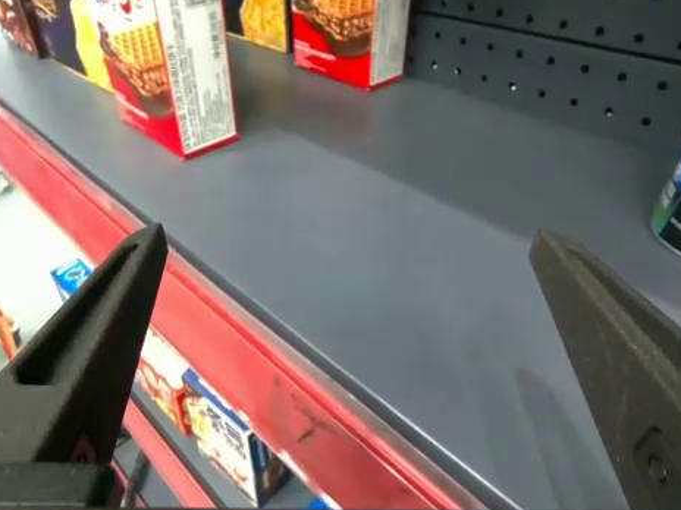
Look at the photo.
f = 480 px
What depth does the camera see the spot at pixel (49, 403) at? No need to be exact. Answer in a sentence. I'd estimate 7cm.
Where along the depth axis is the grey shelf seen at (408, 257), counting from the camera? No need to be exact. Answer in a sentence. The grey shelf seen at (408, 257) sits about 27cm away.
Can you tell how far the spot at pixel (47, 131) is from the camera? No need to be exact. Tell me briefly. Estimated at 36cm.
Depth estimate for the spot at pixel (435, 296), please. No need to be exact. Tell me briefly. Depth: 25cm.
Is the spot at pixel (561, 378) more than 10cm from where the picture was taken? Yes.
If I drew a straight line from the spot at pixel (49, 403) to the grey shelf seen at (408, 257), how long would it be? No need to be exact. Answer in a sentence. It comes to 21cm.
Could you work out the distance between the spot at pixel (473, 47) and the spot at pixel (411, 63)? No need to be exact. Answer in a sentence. The distance is about 7cm.
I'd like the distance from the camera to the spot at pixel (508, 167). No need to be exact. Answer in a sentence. I'd say 33cm.
